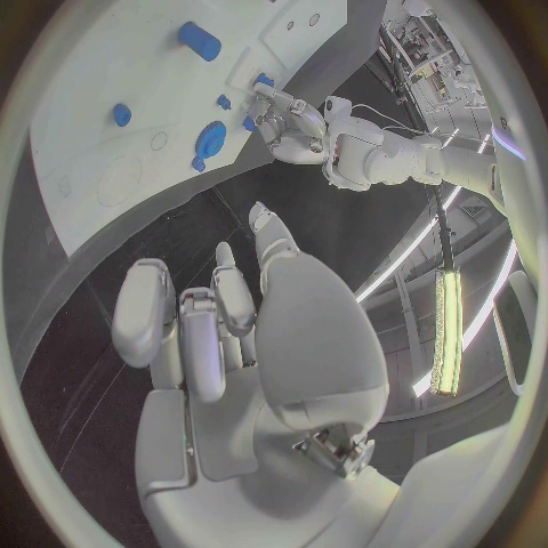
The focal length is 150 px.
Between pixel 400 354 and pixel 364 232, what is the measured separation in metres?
2.28

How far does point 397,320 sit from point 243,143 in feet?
9.71

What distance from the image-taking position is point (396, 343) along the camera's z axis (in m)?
2.02

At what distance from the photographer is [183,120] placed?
144 mm

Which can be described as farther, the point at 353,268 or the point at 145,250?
the point at 353,268

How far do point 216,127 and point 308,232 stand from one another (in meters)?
0.93

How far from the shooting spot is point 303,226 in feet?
3.38

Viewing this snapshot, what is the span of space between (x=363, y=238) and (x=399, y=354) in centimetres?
224.6

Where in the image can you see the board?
[103, 184]

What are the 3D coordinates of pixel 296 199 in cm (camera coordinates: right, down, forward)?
(17.8, -38.6, 94.3)

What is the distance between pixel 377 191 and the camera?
84.9 centimetres

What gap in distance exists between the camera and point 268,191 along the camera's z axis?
93.0 cm

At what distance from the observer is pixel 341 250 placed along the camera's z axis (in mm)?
1094

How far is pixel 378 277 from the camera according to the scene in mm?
1976

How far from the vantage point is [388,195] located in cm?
85.4

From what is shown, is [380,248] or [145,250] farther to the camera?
[380,248]

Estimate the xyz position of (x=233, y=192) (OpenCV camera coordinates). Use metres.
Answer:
(-0.230, -0.425, 0.938)

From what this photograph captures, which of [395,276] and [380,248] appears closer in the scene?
[380,248]
